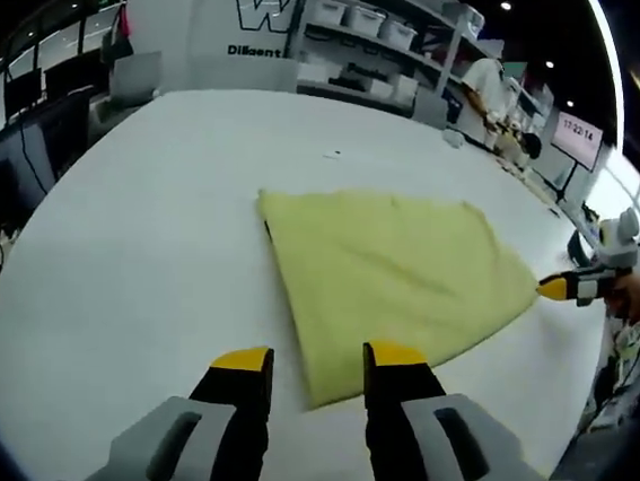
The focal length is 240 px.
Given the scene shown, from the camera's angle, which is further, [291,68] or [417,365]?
[291,68]

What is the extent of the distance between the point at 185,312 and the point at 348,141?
0.443 meters

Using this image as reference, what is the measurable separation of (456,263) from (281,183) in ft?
0.766

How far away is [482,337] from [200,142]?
465mm

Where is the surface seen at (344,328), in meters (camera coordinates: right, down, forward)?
(0.018, 0.061, 0.160)

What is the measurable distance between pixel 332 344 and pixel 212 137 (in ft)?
1.246

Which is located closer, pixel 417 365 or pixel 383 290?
pixel 417 365

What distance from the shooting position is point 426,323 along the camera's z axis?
176 mm

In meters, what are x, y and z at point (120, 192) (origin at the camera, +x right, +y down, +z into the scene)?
(-0.241, -0.058, 0.211)

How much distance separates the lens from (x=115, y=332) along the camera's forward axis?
0.369 ft

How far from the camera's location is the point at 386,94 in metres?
2.023

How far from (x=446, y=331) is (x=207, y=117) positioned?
1.854ft

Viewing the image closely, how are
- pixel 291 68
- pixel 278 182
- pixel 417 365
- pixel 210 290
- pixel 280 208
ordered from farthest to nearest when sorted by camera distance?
1. pixel 291 68
2. pixel 278 182
3. pixel 280 208
4. pixel 210 290
5. pixel 417 365

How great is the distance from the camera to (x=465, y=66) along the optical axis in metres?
2.064

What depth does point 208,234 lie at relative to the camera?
202 mm

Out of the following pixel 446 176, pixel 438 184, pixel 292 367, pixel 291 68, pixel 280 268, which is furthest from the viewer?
pixel 291 68

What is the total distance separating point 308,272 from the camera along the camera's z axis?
0.189 m

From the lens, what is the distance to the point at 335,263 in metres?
0.203

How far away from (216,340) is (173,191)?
7.28 inches

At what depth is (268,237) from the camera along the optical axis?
0.218 meters

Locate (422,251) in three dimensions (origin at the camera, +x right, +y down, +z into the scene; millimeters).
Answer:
(114, 12, 249)

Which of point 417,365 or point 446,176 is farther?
point 446,176

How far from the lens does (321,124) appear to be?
0.528m
